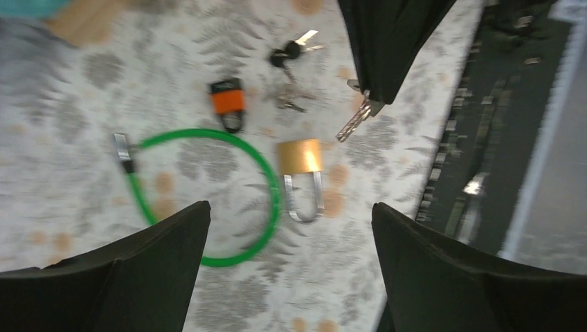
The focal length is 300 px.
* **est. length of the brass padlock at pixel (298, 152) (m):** 0.11
